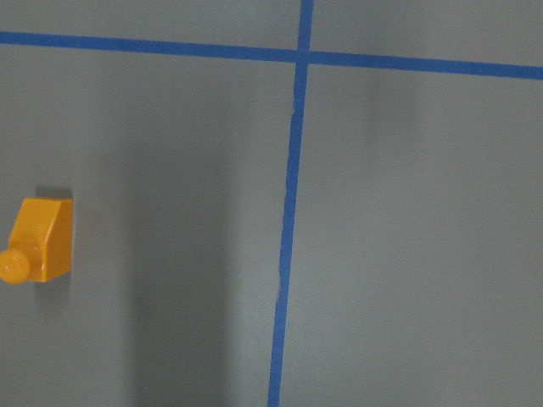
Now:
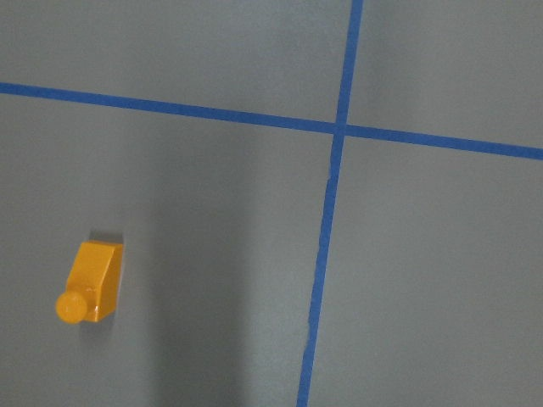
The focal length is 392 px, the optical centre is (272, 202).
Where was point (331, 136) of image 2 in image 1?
[293, 65]
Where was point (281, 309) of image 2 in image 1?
[249, 260]
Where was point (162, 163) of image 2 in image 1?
[108, 106]
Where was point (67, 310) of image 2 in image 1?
[7, 270]
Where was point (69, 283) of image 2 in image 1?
[11, 241]
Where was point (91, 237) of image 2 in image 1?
[37, 193]
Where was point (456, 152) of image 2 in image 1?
[434, 75]
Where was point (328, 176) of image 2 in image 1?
[293, 111]
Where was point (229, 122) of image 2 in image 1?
[178, 56]
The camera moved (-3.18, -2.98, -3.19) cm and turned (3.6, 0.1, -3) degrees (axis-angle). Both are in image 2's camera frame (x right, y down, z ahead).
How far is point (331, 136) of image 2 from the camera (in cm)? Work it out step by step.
Same point in image 1: (293, 65)
Lens distortion: small
With the camera's turn undone = (293, 65) rotated by (-3.6, -0.1, 3) degrees = (298, 93)
Shift in y = 93 − 136 = -43 px
Pixels from centre = 93 − 202 = -109 px
Depth = (focal length × move down − pixels from centre × move ahead) / shift = (392 × (-2.98) − (-109) × (-3.19)) / (-43) = (-1168.16 − 347.71) / (-43) = -1515.87 / (-43) = 35.3 cm
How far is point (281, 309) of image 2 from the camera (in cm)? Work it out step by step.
Same point in image 1: (249, 260)
Lens distortion: small
With the camera's turn undone = (249, 260) rotated by (-3.6, -0.1, 3) degrees = (244, 284)
Shift in x = 244 − 281 = -37 px
Pixels from centre = 244 − 272 = -28 px
Depth = (focal length × move right − pixels from centre × move ahead) / shift = (392 × (-3.18) − (-28) × (-3.19)) / (-37) = (-1246.56 − 89.32) / (-37) = -1335.88 / (-37) = 36.1 cm
